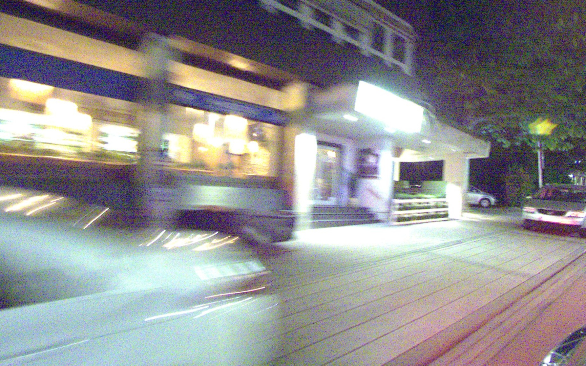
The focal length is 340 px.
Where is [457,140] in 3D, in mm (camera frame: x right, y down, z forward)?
(6208, -1541, 12701)

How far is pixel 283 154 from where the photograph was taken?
9408 mm

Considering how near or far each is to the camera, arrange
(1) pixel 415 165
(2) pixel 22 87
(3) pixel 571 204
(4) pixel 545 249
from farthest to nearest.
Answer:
(1) pixel 415 165 → (3) pixel 571 204 → (4) pixel 545 249 → (2) pixel 22 87

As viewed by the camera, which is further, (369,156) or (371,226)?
(369,156)

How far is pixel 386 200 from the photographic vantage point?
11231mm

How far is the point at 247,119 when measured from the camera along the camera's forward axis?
9.13 m

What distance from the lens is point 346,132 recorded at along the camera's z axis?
11515 millimetres

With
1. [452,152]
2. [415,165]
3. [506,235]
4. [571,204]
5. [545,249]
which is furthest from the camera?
[415,165]

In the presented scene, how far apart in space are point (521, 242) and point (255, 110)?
298 inches

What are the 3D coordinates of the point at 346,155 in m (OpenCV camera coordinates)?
(1.93, -0.96, 12.08)

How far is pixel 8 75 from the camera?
5610 mm

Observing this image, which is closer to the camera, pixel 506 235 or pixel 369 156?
pixel 506 235

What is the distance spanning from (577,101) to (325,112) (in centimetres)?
1031

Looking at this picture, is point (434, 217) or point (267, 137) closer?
point (267, 137)

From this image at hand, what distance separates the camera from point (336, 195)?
1190cm

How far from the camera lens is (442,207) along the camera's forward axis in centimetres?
1253

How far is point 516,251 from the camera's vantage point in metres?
7.57

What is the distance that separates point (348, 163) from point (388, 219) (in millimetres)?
2367

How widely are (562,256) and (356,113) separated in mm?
5446

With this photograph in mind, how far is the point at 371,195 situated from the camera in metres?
11.6

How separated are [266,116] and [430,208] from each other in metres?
6.81

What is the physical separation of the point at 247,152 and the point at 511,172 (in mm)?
16939

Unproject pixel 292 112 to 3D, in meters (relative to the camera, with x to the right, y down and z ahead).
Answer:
(-0.01, -1.84, 9.18)
